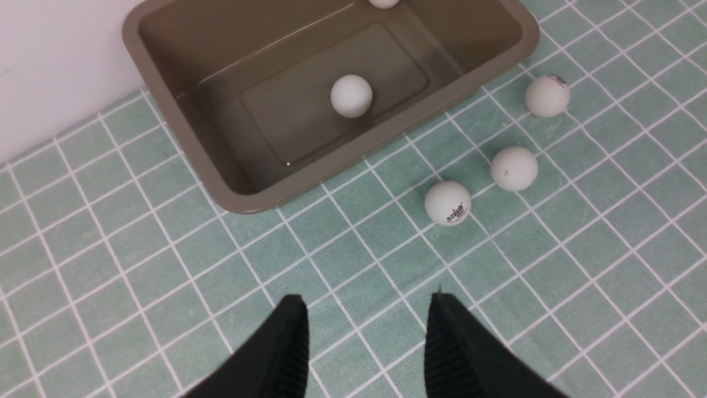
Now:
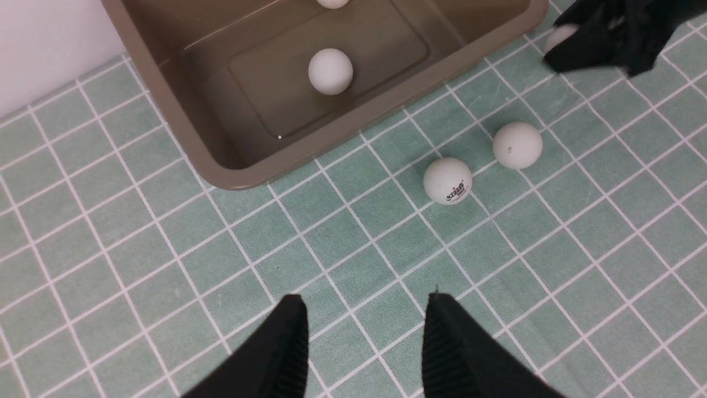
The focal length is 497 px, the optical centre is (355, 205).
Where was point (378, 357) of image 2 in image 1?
[383, 373]
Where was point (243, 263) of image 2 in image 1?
[254, 283]
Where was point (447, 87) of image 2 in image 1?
[447, 115]
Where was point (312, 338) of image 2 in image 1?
[320, 355]
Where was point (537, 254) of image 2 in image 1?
[535, 273]
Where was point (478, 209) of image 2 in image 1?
[478, 230]
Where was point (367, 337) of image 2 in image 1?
[373, 354]
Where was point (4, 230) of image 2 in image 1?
[29, 254]
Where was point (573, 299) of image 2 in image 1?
[571, 316]
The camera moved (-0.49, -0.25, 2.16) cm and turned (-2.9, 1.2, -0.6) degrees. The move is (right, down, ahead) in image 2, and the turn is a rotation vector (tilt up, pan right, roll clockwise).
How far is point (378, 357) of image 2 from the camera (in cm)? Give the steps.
In image 1: (383, 373)
Lens distortion: small
With the camera's turn undone = (383, 373) rotated by (2.9, -1.2, 0.6) degrees = (371, 346)
Parallax in y = 346 - 357 = -11 px
Pixels from centre = 346 - 205 = 141 px
Depth = (focal length * move down - pixels from centre * move ahead) / parallax = (497 * (-0.25) - 141 * 2.16) / (-11) = (-124.25 - 304.56) / (-11) = -428.81 / (-11) = 39.0 cm
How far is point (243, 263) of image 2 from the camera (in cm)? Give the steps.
In image 1: (254, 283)
Lens distortion: small
With the camera's turn undone = (254, 283) rotated by (2.9, -1.2, 0.6) degrees = (243, 257)
Parallax in y = 257 - 263 = -6 px, too small to triangulate
Depth ≈ 41.8 cm
